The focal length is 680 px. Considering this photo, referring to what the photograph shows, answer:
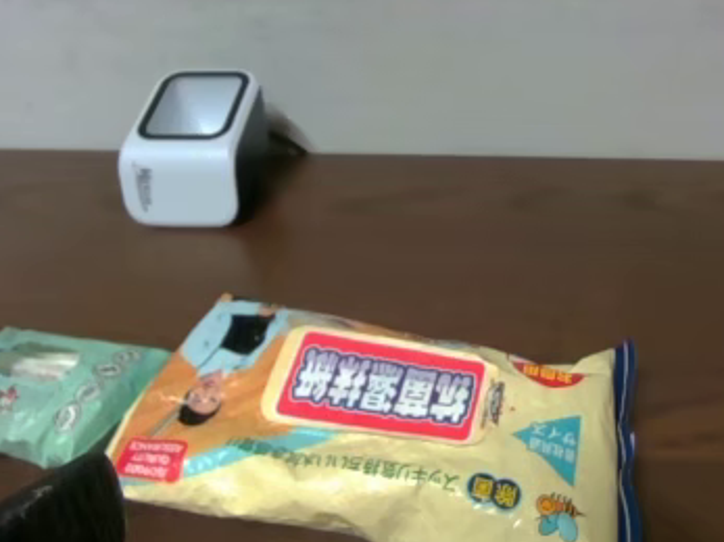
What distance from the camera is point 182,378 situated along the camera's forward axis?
0.30 meters

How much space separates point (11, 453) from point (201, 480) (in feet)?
0.36

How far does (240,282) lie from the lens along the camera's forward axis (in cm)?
45.2

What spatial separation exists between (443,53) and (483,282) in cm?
22.5

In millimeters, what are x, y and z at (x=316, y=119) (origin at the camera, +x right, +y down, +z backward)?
(-38, -133, -604)

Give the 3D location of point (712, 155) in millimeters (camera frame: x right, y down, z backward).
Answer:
(300, -99, -544)

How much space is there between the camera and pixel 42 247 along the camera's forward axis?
517mm

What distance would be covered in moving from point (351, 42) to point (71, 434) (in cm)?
37.9

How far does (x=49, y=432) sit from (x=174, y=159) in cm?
23.1

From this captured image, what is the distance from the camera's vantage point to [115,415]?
1.041ft

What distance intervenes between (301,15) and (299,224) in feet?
0.59

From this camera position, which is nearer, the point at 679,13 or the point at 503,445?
the point at 503,445

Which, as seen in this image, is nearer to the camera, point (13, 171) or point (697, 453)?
point (697, 453)

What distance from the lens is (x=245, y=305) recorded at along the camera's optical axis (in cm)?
32.9

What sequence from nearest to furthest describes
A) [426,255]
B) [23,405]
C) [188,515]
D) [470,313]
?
[188,515] → [23,405] → [470,313] → [426,255]

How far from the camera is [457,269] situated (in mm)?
440

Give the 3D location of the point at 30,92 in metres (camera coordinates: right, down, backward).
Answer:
(-0.297, -0.162, -0.650)

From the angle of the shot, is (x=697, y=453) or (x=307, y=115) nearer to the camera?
(x=697, y=453)

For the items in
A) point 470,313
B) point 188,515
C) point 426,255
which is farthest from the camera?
point 426,255

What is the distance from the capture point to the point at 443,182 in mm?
552

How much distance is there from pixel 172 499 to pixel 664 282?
0.987 feet

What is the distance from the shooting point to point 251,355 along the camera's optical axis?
0.30 metres

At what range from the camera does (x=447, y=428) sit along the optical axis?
0.859ft
